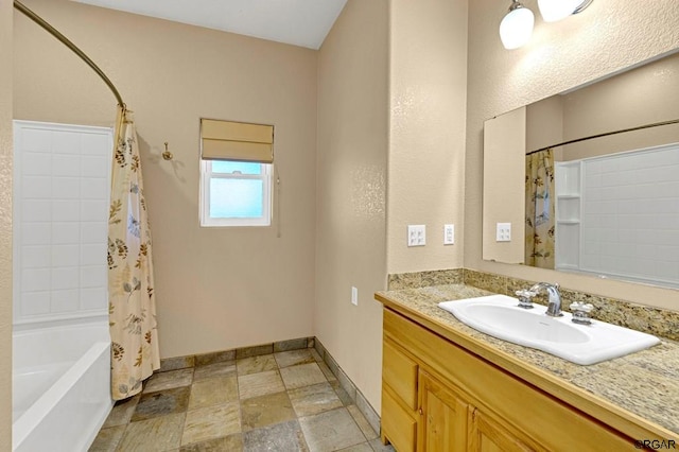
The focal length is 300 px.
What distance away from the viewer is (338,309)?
2338 mm

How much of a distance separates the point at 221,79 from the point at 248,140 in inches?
21.9

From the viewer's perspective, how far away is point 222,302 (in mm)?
2635

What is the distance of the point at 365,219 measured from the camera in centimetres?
192

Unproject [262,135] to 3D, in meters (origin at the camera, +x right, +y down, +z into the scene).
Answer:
(-0.69, -0.82, 2.71)

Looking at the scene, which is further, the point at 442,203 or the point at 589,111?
the point at 442,203

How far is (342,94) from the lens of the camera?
2318 mm

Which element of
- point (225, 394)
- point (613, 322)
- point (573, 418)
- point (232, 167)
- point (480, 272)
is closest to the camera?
point (573, 418)

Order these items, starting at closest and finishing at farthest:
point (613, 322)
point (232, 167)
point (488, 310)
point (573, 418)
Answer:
point (573, 418)
point (613, 322)
point (488, 310)
point (232, 167)

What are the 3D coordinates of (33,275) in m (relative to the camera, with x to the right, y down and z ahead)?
(-2.18, 0.35, 2.14)

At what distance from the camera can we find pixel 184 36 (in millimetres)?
2486

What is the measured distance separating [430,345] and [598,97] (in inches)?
48.7

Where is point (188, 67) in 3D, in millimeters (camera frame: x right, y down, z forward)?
(-1256, -1318, 2494)

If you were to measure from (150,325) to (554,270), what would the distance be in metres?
2.61

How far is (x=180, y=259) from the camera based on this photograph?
8.23 ft

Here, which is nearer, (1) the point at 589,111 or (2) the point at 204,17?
(1) the point at 589,111

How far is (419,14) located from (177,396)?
9.56ft

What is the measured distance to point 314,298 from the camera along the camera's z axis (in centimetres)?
292

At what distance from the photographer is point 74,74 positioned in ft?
7.34

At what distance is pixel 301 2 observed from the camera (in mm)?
2229

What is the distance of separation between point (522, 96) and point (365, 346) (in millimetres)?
1672

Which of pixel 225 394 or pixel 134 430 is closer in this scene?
pixel 134 430

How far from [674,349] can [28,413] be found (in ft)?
8.04
